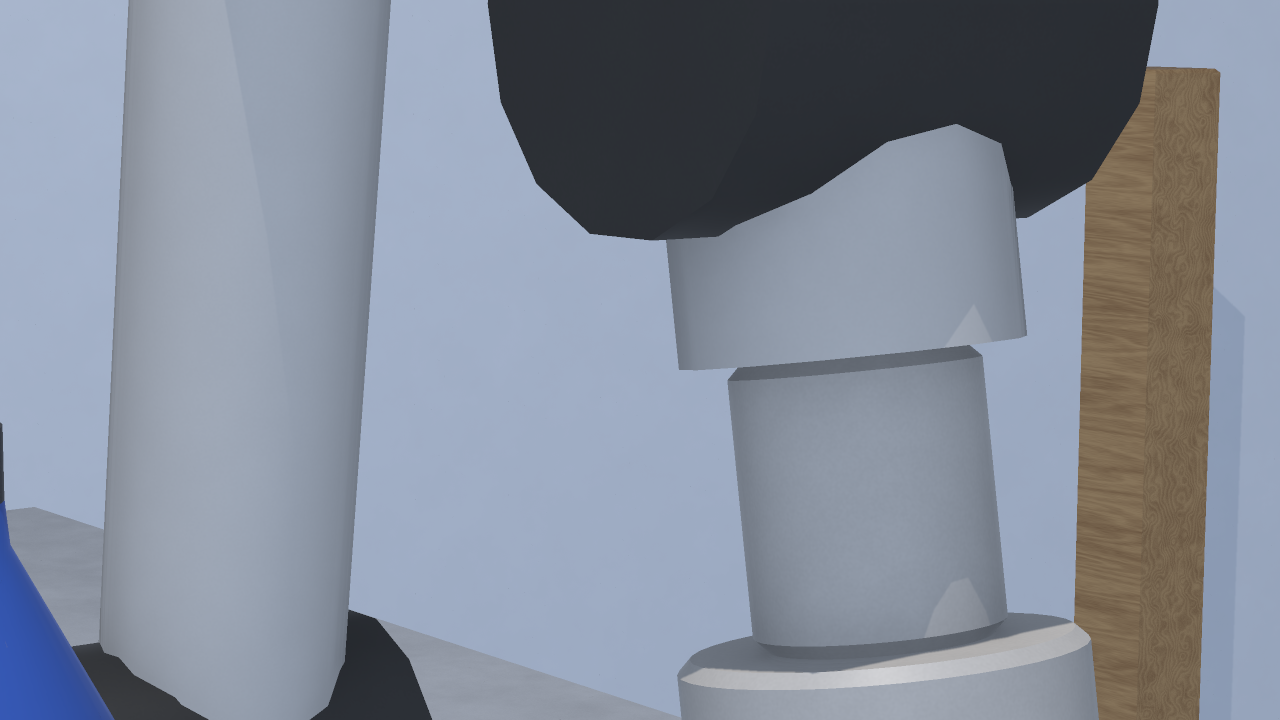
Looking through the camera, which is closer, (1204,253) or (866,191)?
(866,191)

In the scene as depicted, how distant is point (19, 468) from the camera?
9.199ft

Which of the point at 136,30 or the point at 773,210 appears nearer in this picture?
the point at 773,210

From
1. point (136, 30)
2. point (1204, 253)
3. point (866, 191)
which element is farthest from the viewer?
point (1204, 253)

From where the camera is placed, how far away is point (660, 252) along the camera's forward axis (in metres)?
2.97

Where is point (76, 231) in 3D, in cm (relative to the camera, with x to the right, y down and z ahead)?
(-56.7, -12.9, 278.9)

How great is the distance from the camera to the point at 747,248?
0.53 meters

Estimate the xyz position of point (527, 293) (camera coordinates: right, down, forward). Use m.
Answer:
(-0.119, -0.070, 2.931)

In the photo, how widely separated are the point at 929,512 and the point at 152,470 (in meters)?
0.29

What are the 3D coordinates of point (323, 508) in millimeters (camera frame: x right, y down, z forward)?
(-87, 41, 761)

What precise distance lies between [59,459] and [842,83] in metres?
2.40

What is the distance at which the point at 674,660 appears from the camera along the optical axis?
3.03 m

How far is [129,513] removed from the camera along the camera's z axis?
0.76 meters

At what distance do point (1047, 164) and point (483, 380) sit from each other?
239.1cm

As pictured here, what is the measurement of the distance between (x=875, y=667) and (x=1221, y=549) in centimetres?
276.4

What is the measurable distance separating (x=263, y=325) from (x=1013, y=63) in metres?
0.27

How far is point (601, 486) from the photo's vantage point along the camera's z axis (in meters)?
2.98

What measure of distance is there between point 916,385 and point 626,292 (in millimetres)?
2433

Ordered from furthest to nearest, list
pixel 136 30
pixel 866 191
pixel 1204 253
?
pixel 1204 253 → pixel 136 30 → pixel 866 191

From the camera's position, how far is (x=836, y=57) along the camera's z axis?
50.1 cm

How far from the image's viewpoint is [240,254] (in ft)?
2.39

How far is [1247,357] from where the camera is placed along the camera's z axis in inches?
125.31
